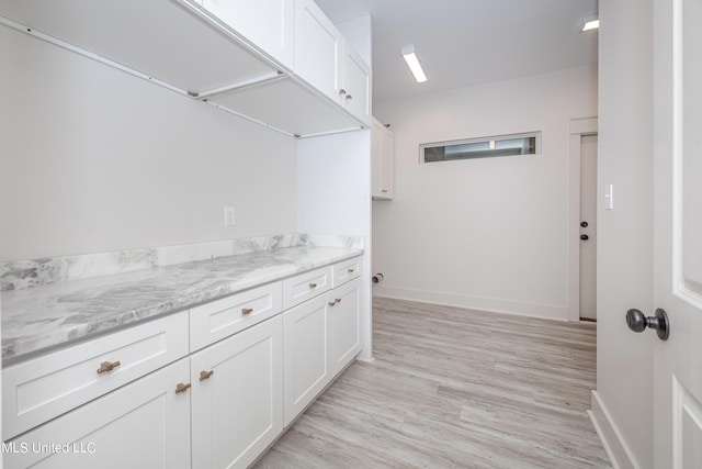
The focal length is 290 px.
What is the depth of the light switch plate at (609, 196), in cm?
137.0
